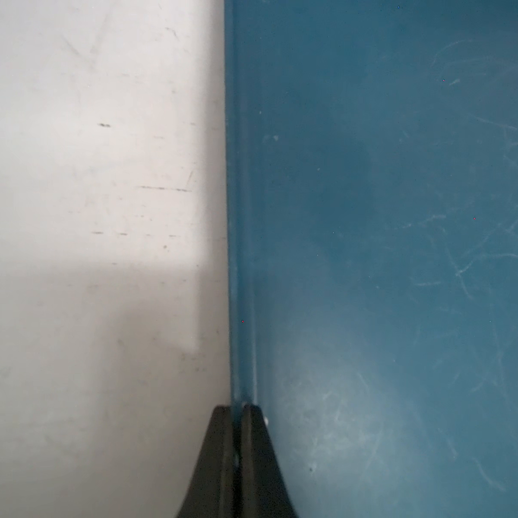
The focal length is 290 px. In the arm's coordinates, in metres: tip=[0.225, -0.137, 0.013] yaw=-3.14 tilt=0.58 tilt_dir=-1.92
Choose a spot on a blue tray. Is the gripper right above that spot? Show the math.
Blue tray: pixel (418, 119)
Where the gripper would land: (242, 417)
Error right in the image ~ 0.071 m
Error up in the image ~ 0.101 m
Image right, in the arm's axes = (cos(yaw), sin(yaw)) = (cos(-3.14), sin(-3.14)) = (-1.000, -0.002)
Image up, in the arm's axes = (-sin(yaw), cos(yaw)) = (0.002, -1.000)
Move = error right * image right + error up * image up = 0.071 * (-1.000, -0.002) + 0.101 * (0.002, -1.000) = (-0.071, -0.101) m
Target = tip + move = (0.225, -0.137) + (-0.071, -0.101) = (0.154, -0.238) m
Distance to move = sqrt((-0.071)**2 + (-0.101)**2) = 0.123 m
Lined up (within 0.02 m)? 0.123 >= 0.02, so no
